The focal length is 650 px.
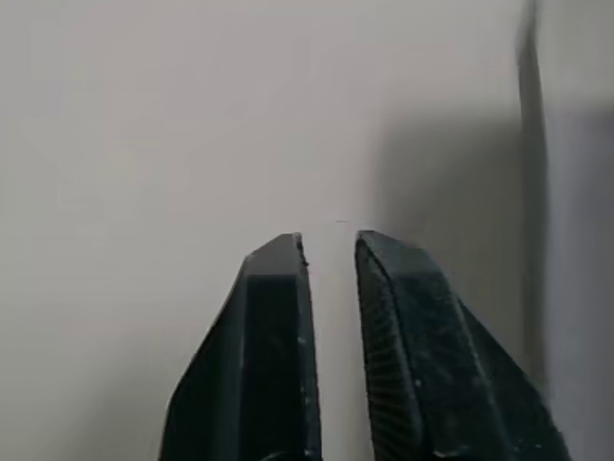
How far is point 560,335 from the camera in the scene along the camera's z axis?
14.9 cm

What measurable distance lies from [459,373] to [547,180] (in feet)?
0.366

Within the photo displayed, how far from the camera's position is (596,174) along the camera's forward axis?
163 mm

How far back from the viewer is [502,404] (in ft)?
0.209

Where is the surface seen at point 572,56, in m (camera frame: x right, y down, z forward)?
(0.073, -0.048, 0.178)

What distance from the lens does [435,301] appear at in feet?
0.243

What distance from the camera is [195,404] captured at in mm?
66

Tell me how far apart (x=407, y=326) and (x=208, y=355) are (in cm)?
2.2

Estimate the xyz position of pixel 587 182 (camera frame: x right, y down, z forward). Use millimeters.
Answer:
(69, -12, 163)

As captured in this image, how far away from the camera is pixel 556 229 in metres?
0.159

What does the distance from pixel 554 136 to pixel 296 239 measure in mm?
107

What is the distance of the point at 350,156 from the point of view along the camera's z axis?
17.7 centimetres

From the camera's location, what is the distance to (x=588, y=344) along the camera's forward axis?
148 millimetres

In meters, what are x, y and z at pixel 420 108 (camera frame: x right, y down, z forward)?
(0.031, -0.034, 0.179)

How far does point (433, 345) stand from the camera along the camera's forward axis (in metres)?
0.069
